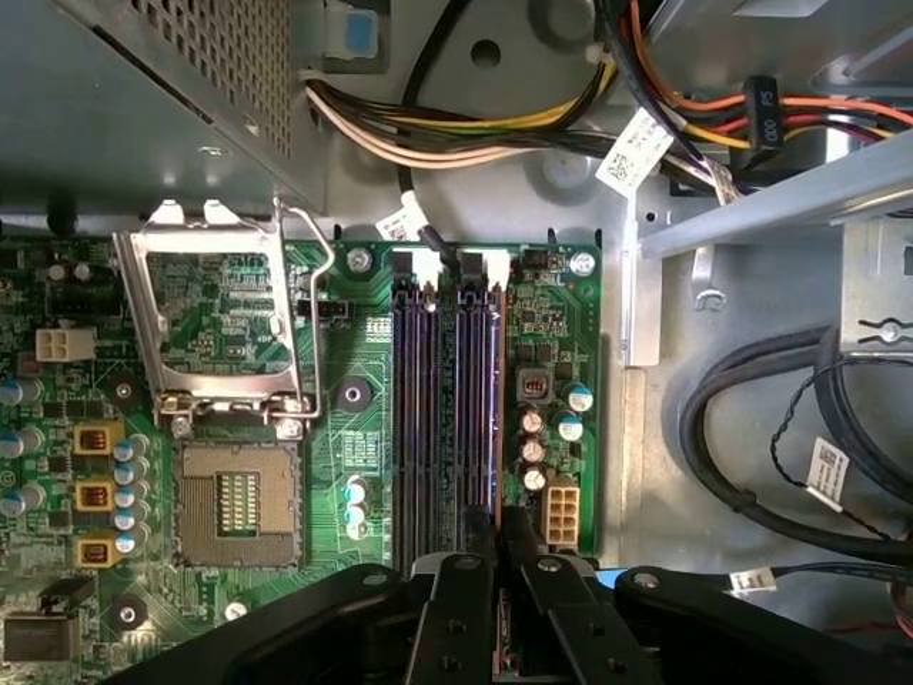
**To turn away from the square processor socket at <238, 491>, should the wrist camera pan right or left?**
Right.

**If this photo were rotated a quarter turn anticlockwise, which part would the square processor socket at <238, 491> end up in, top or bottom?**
Bottom.

